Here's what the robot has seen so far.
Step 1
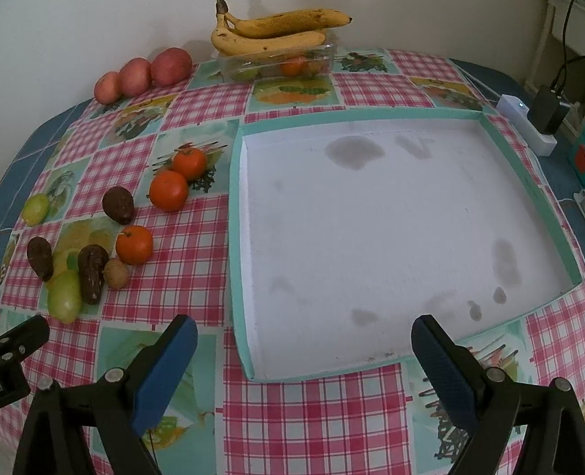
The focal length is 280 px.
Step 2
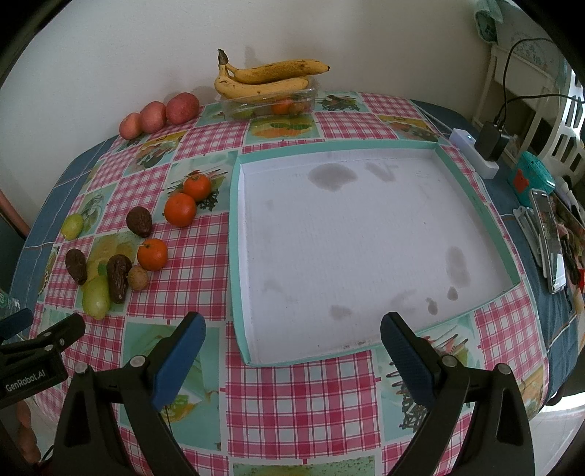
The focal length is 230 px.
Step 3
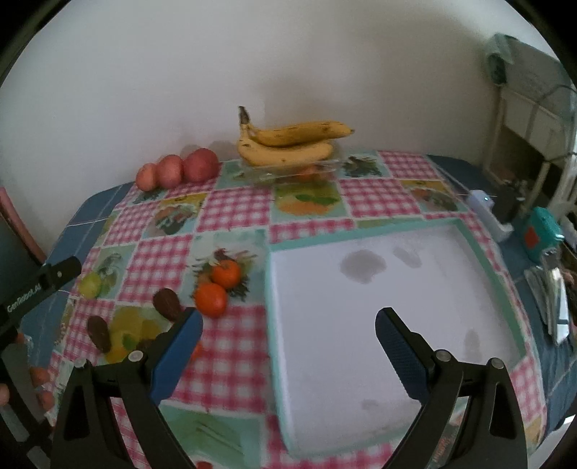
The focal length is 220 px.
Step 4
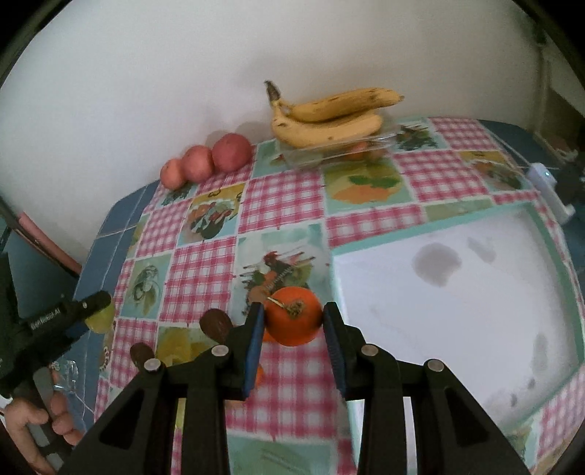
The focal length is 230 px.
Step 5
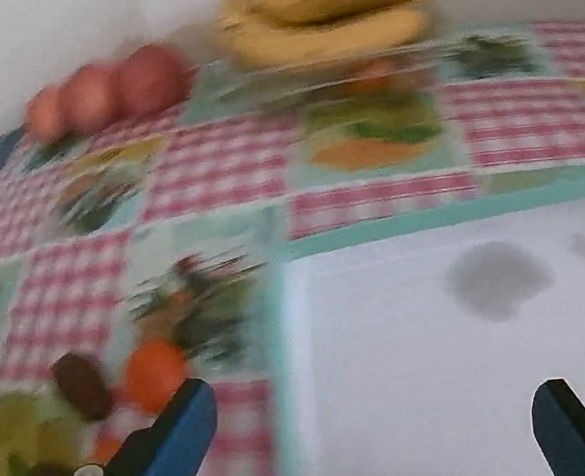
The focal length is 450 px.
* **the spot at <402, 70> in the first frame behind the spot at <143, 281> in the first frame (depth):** 17 centimeters.
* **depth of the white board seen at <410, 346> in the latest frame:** 21 centimeters.
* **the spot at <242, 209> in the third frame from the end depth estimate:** 36 centimeters.
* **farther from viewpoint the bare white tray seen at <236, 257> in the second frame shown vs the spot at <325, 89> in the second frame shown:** The spot at <325, 89> in the second frame shown.
